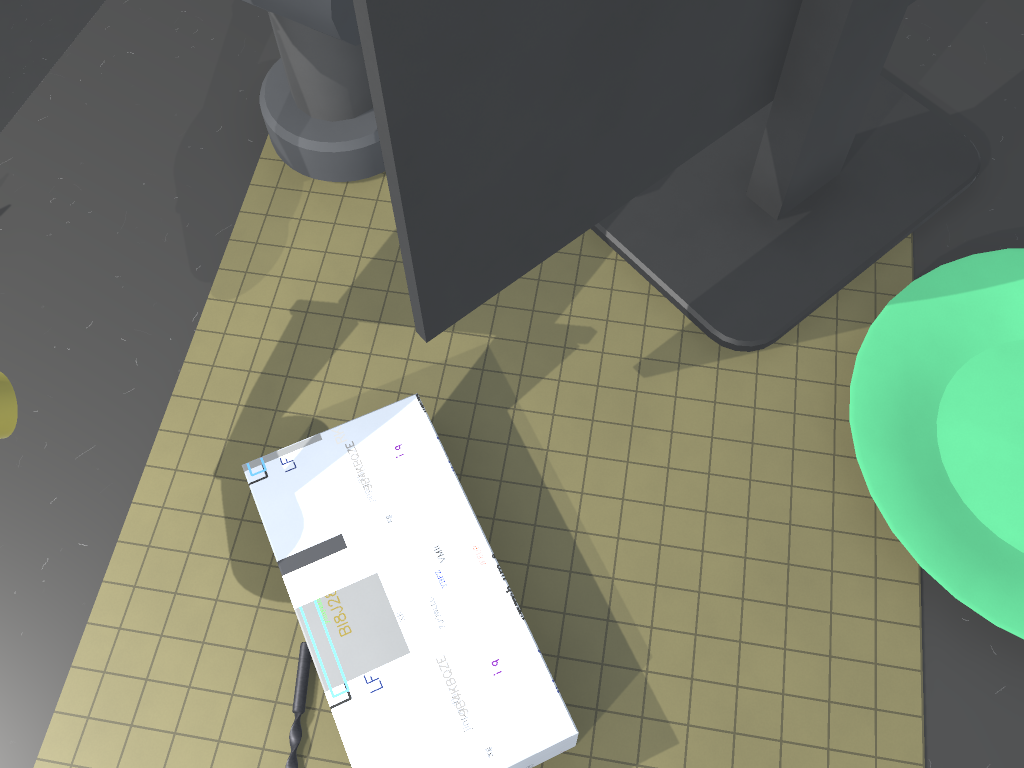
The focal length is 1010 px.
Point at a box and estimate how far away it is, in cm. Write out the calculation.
Position in the image: (405, 600)
Edges: (309, 647), (500, 569)
Apparent span = √((500 − 309)² + (647 − 569)²) = 206 px
True span ≈ 9.2 cm
Distance = focal length × true span ÷ apparent span = 1010 × 9.2 ÷ 206 = 45.1 cm
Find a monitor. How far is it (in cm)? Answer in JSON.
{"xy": [623, 111], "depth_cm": 44.2}
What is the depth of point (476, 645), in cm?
45.1
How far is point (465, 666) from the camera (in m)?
0.446
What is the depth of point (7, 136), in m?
0.650
